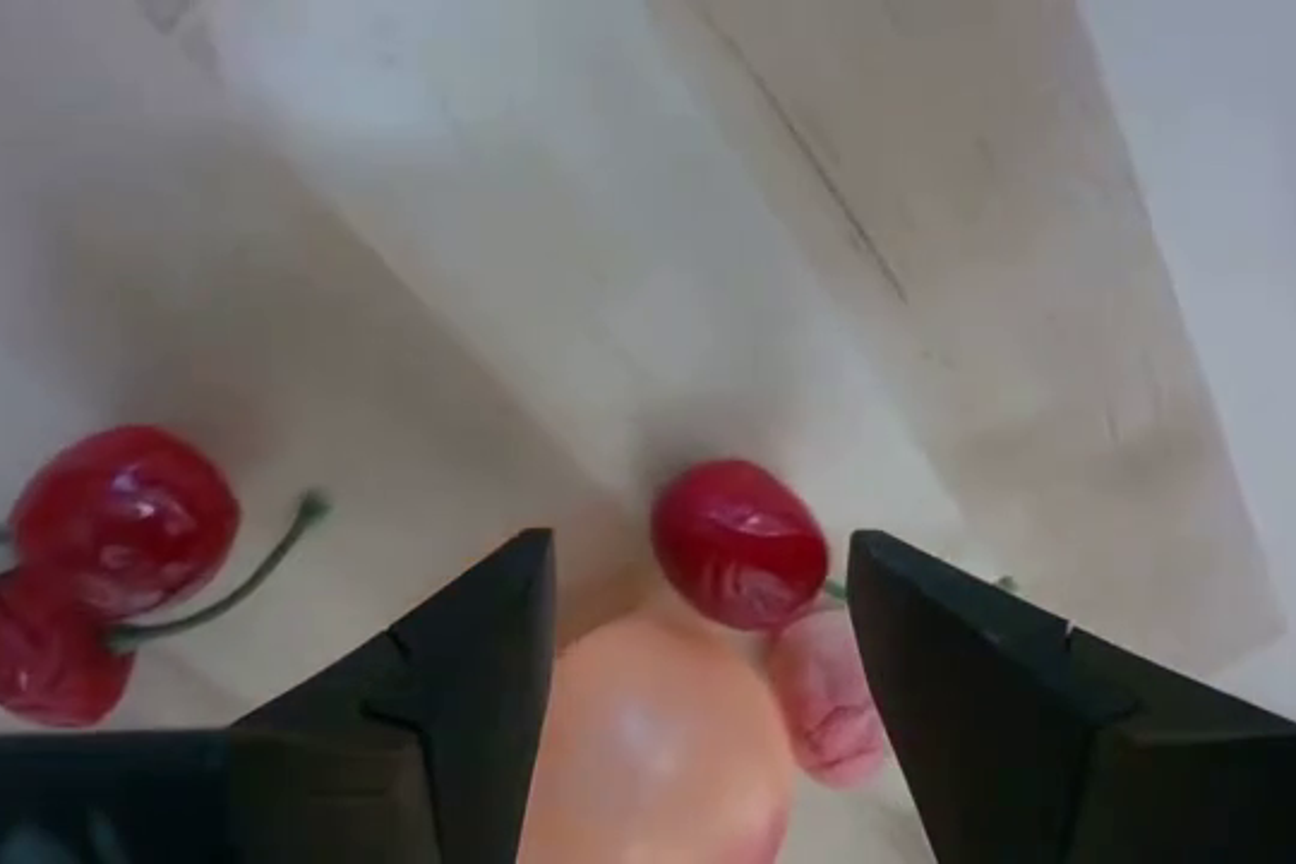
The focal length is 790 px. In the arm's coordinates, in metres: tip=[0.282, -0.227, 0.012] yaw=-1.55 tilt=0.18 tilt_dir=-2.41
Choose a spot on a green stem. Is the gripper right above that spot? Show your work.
Green stem: pixel (128, 637)
Spot straight below the gripper: (724, 567)
Gap right in the image ≈ -0.085 m
Gap up in the image ≈ -0.010 m
Image right, in the arm's axes = (cos(yaw), sin(yaw)) = (cos(-1.55), sin(-1.55)) = (0.021, -1.000)
Image up, in the arm's axes = (-sin(yaw), cos(yaw)) = (1.000, 0.021)
Move = gap right · image right + gap up · image up = -0.085 · (0.021, -1.000) + (-0.010) · (1.000, 0.021) = (-0.012, 0.085) m
Goal = tip + move = (0.282, -0.227) + (-0.012, 0.085) = (0.270, -0.142) m
Distance to move = √((-0.012)² + 0.085²) = 0.086 m
Lined up (within 0.02 m)? 0.086 ≥ 0.02, so no
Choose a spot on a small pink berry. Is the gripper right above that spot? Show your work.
Small pink berry: pixel (814, 670)
Spot straight below the gripper: (724, 567)
Gap right in the image ≈ 0.018 m
Gap up in the image ≈ -0.030 m
Image right, in the arm's axes = (cos(yaw), sin(yaw)) = (cos(-1.55), sin(-1.55)) = (0.021, -1.000)
Image up, in the arm's axes = (-sin(yaw), cos(yaw)) = (1.000, 0.021)
Move = gap right · image right + gap up · image up = 0.018 · (0.021, -1.000) + (-0.030) · (1.000, 0.021) = (-0.030, -0.019) m
Goal = tip + move = (0.282, -0.227) + (-0.030, -0.019) = (0.252, -0.246) m
Distance to move = √((-0.030)² + (-0.019)²) = 0.036 m
Lined up (within 0.02 m)? 0.036 ≥ 0.02, so no
